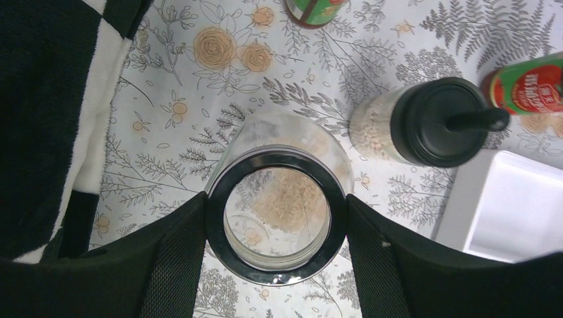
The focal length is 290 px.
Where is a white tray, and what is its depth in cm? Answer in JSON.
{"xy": [501, 224], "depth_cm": 32.3}
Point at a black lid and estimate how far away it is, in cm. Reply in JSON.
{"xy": [429, 145], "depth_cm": 18.8}
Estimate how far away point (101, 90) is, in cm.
20.7
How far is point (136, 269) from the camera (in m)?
0.07
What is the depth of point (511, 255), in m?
0.33
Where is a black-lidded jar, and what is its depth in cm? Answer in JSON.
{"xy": [403, 132], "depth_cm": 19.1}
